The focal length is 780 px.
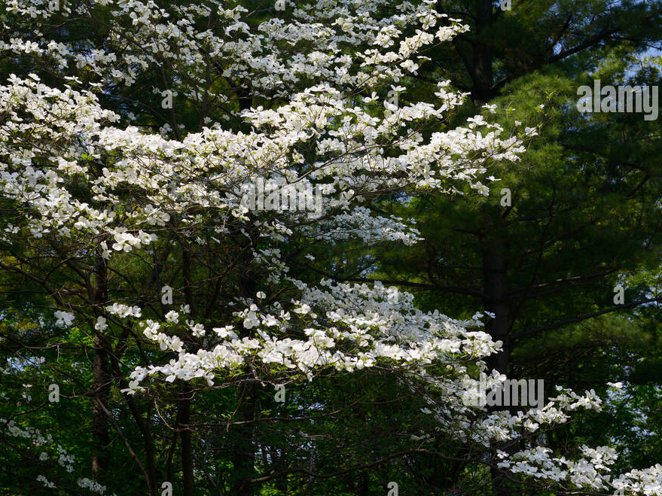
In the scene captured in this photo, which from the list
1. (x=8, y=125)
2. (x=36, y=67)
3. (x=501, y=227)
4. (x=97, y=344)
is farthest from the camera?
(x=501, y=227)

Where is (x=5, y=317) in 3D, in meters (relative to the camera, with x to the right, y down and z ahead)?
(-3.79, 0.82, 8.93)

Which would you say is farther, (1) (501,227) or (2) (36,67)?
(1) (501,227)

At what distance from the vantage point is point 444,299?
14503mm

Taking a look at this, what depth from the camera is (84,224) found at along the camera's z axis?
4919mm

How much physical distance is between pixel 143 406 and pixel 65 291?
2050mm

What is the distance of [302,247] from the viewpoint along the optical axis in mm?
8264

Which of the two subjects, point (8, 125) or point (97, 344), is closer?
point (8, 125)

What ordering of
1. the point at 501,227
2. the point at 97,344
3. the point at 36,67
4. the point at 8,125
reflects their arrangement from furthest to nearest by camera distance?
the point at 501,227, the point at 36,67, the point at 97,344, the point at 8,125

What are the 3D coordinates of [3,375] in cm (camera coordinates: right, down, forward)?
(-343, 134, 805)

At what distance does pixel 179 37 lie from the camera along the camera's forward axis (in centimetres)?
681

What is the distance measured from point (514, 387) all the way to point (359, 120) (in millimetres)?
3683

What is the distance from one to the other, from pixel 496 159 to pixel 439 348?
4.95 feet

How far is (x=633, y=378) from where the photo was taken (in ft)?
37.0

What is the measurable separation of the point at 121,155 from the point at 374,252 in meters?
4.64

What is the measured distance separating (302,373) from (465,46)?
7.10 metres

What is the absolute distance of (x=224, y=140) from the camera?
5.10 metres

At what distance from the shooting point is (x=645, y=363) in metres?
11.7

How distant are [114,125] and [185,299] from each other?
1.92m

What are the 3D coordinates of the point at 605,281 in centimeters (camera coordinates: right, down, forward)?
(426, 52, 1255)

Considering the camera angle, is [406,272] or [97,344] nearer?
[97,344]

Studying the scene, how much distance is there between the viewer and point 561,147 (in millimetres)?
8363

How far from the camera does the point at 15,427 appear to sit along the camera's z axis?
7326 mm
